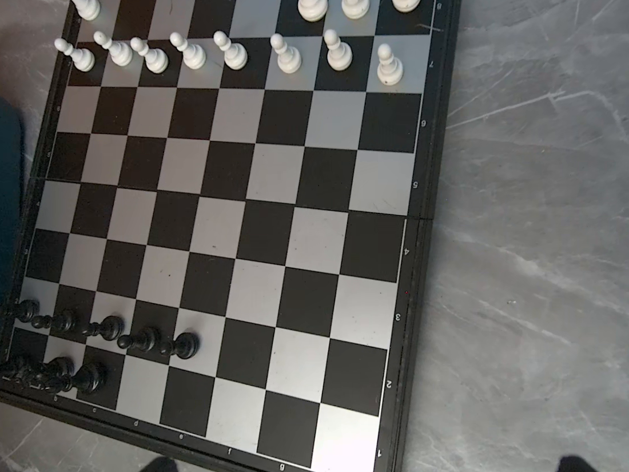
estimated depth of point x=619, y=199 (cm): 19.8
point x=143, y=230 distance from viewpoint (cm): 28.9
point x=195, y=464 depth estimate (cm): 24.4
